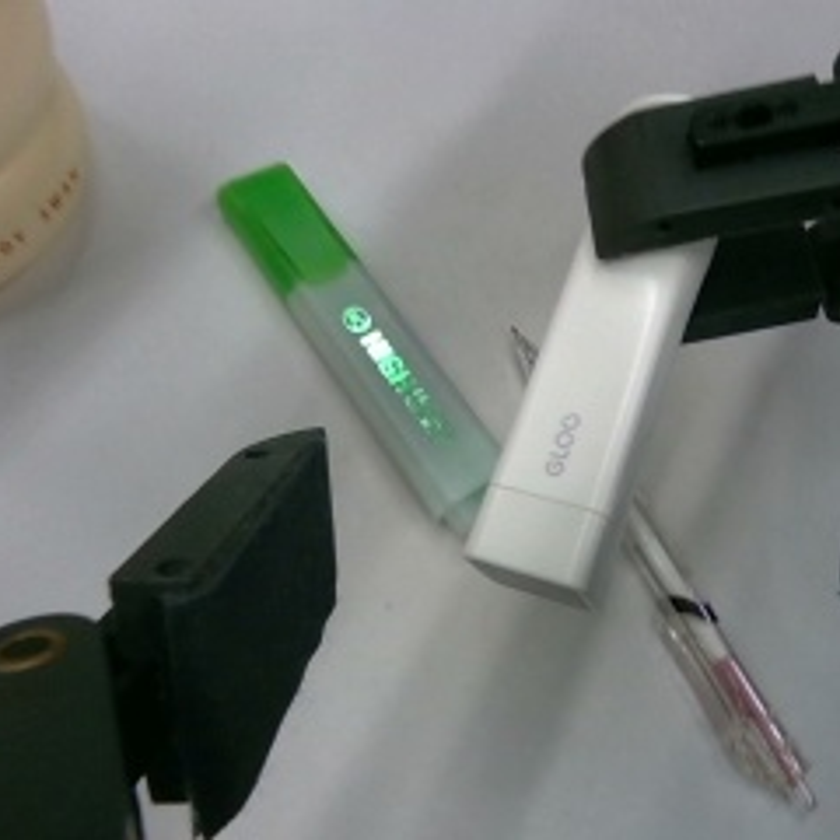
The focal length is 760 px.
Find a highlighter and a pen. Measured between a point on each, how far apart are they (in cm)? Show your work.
Highlighter: at (432, 435), depth ≈ 19.9 cm
Pen: at (754, 736), depth ≈ 20.1 cm
Gap across the image ≈ 11.7 cm
Depth gap = 20.1 − 19.9 = 0.2 cm
Distance = √(gap across the image² + depth gap²) = √(11.7² + 0.2²) = 11.7 cm
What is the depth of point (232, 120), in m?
0.241
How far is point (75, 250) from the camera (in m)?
0.210
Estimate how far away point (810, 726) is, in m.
0.210
